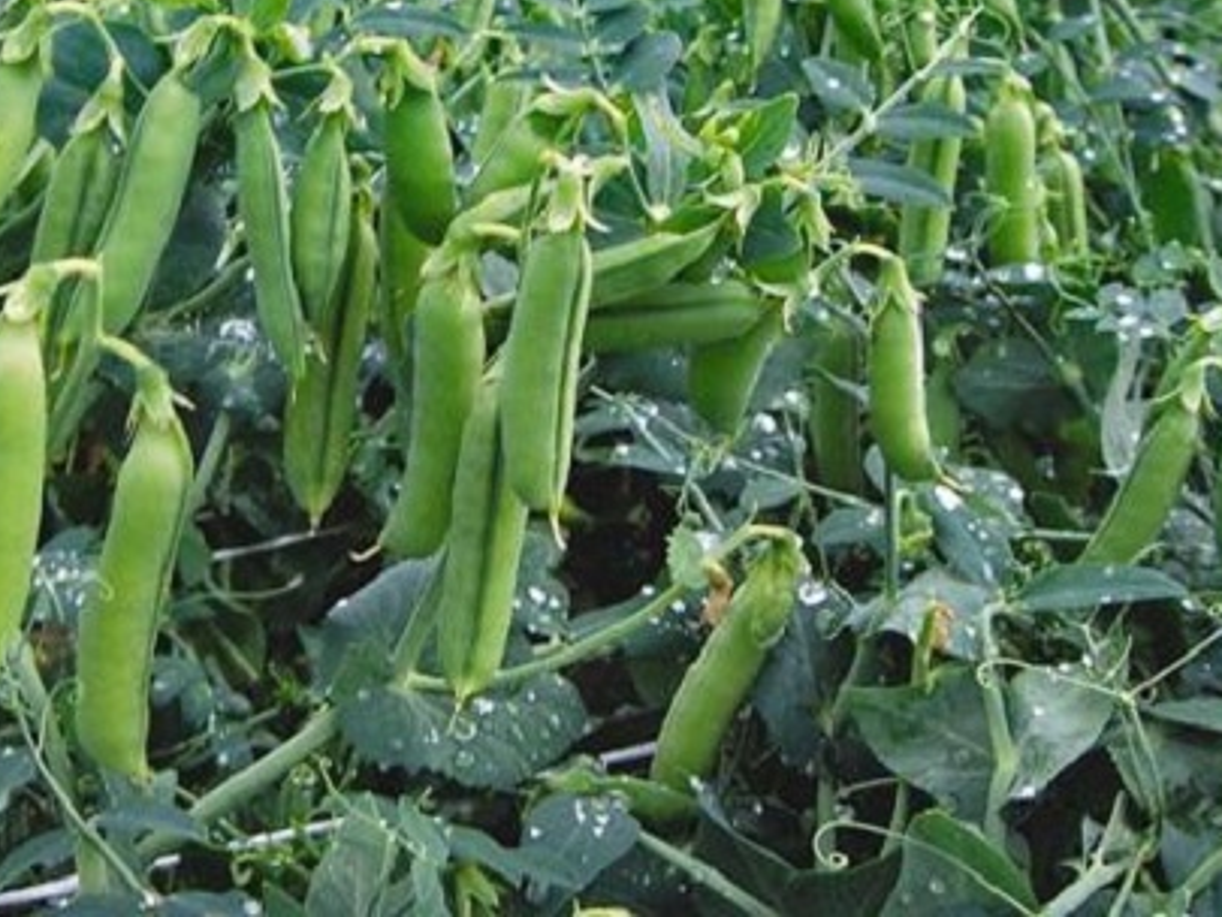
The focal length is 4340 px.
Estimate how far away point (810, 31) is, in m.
1.095
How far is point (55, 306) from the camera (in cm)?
76.2
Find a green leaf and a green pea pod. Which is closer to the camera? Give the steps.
Green leaf: pixel (466, 734), depth ≈ 87.4 cm
Green pea pod: pixel (134, 586), depth ≈ 75.8 cm
Compare the depths: 75.8 < 87.4
Answer: green pea pod
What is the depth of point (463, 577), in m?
0.788
